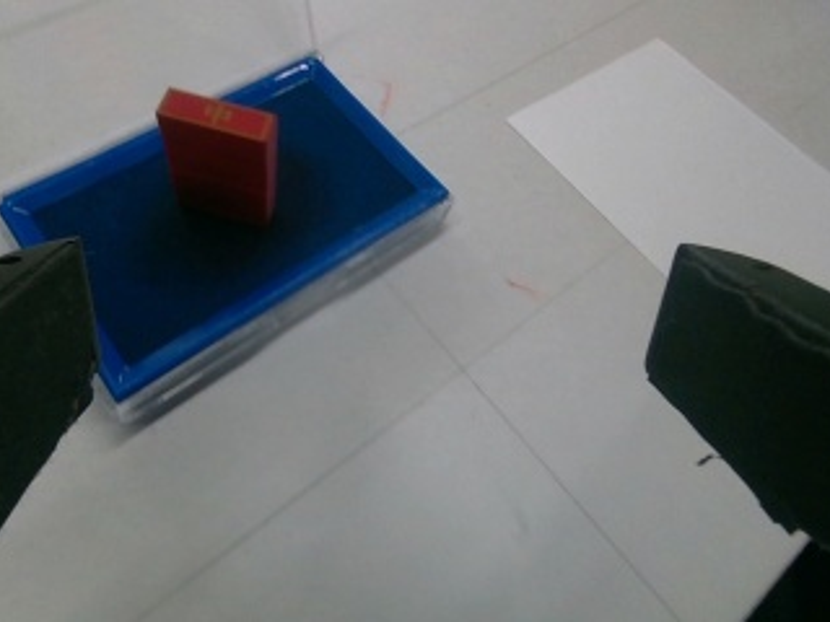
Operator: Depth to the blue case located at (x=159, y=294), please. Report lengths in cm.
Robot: 17.7 cm
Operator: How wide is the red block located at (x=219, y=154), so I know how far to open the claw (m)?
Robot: 0.034 m
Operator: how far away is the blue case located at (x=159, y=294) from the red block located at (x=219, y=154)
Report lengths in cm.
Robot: 4.7 cm
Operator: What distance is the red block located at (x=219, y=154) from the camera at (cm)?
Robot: 16.6 cm
